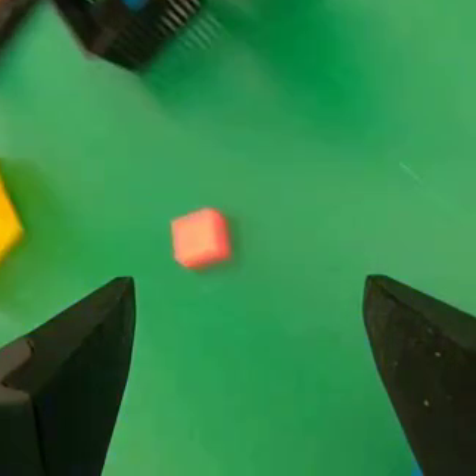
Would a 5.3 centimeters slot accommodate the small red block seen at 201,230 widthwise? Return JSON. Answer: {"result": true}
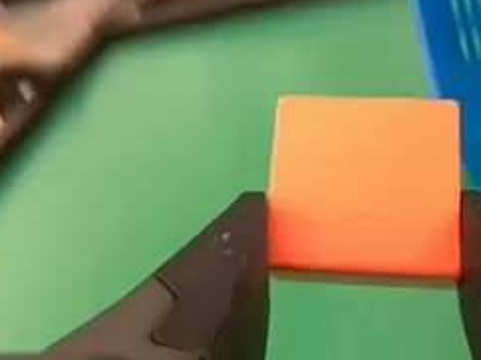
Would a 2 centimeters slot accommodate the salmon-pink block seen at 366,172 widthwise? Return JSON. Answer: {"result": false}
